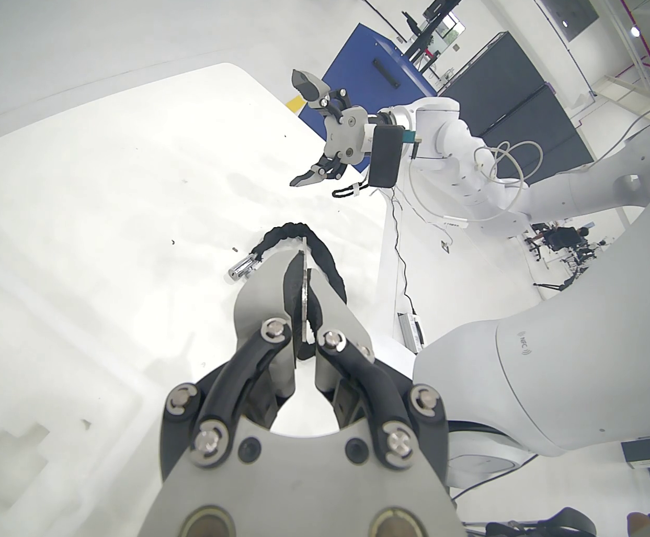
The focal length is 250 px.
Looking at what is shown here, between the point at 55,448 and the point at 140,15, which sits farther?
the point at 140,15

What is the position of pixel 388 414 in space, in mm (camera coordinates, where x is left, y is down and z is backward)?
(-16, 38, -64)

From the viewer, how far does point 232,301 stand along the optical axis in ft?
1.107

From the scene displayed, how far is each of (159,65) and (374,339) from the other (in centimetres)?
190.8

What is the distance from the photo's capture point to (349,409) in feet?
0.263

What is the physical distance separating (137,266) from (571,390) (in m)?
0.573

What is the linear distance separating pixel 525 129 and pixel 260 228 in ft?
13.360

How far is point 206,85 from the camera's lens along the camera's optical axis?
527mm

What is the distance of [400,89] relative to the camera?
98.0 centimetres

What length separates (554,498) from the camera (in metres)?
1.958

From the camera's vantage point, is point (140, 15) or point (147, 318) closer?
point (147, 318)

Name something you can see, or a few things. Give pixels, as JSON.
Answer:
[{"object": "key", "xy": [304, 299]}]

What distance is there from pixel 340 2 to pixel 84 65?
544.0 cm

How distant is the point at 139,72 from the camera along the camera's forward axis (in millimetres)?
1238

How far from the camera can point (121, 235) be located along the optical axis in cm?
28.4

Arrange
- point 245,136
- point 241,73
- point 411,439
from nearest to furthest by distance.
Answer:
1. point 411,439
2. point 245,136
3. point 241,73

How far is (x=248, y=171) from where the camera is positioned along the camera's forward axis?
482mm

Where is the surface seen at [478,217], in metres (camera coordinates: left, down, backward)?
(-0.275, -0.091, -0.462)
